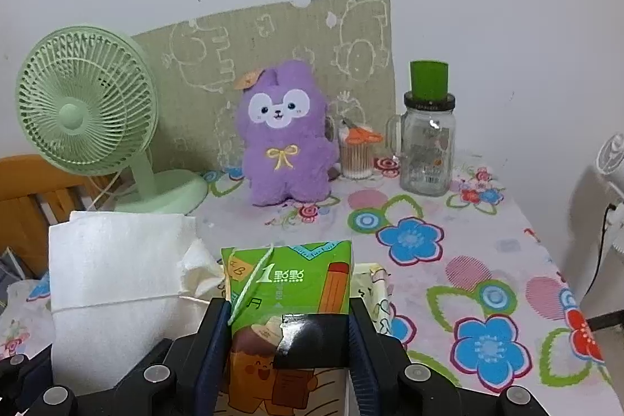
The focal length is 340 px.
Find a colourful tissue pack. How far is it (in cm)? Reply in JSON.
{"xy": [262, 399], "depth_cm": 9.8}
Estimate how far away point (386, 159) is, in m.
0.573
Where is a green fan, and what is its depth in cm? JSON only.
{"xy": [85, 91], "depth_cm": 34.2}
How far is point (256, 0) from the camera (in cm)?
46.2
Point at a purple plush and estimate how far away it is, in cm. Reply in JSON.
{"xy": [281, 116], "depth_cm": 47.1}
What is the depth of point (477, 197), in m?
0.445
